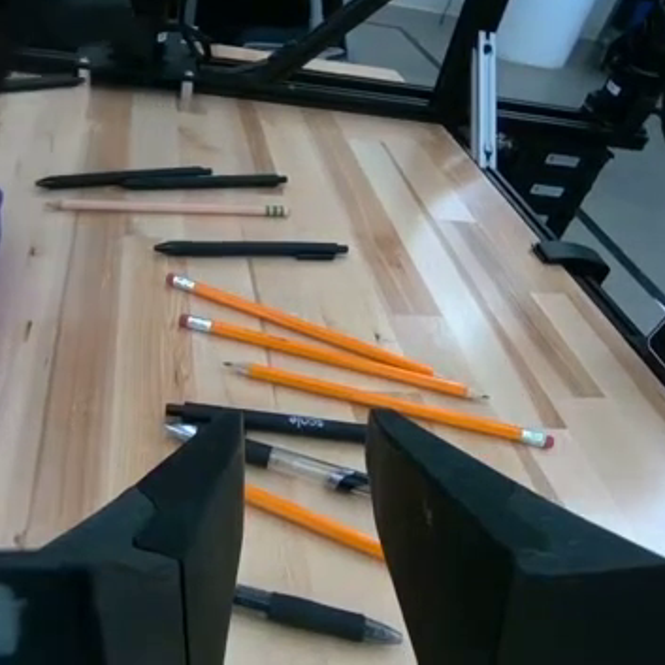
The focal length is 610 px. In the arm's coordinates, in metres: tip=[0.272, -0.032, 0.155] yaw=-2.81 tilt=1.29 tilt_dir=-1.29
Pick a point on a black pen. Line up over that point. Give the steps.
Black pen: pixel (183, 249)
Where the gripper would land: below the image
Gap right in the image ≈ -0.040 m
Gap up in the image ≈ 0.299 m
Image right, in the arm's axes = (cos(yaw), sin(yaw)) = (cos(-2.81), sin(-2.81)) = (-0.946, -0.326)
Image up, in the arm's axes = (-sin(yaw), cos(yaw)) = (0.326, -0.946)
Move = gap right × image right + gap up × image up = -0.040 × (-0.946, -0.326) + 0.299 × (0.326, -0.946) = (0.135, -0.270) m
Target = tip + move = (0.272, -0.032) + (0.135, -0.270) = (0.407, -0.302) m
Distance to move = √(0.135² + (-0.270)²) = 0.302 m
Lined up before moving (within 0.02 m)? 0.302 ≥ 0.02, so no
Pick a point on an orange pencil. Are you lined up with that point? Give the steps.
Orange pencil: pixel (330, 336)
Where the gripper would land: below the image
Gap right in the image ≈ 0.060 m
Gap up in the image ≈ 0.229 m
Image right, in the arm's axes = (cos(yaw), sin(yaw)) = (cos(-2.81), sin(-2.81)) = (-0.946, -0.326)
Image up, in the arm's axes = (-sin(yaw), cos(yaw)) = (0.326, -0.946)
Move = gap right × image right + gap up × image up = 0.060 × (-0.946, -0.326) + 0.229 × (0.326, -0.946) = (0.018, -0.236) m
Target = tip + move = (0.272, -0.032) + (0.018, -0.236) = (0.290, -0.268) m
Distance to move = √(0.018² + (-0.236)²) = 0.237 m
Lined up (within 0.02 m)? 0.237 ≥ 0.02, so no
